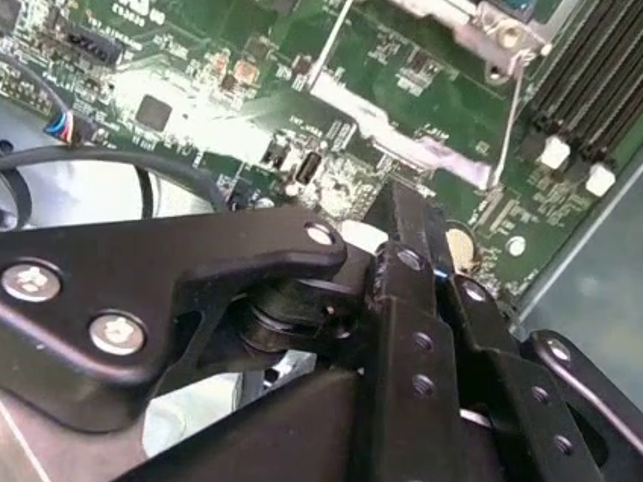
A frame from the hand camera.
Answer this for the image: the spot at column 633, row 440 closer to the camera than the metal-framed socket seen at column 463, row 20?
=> Yes
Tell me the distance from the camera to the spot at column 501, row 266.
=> Approximately 0.245 metres
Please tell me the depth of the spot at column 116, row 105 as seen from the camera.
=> Approximately 0.225 metres
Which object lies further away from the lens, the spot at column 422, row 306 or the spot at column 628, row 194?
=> The spot at column 628, row 194
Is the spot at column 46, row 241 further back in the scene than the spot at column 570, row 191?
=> No
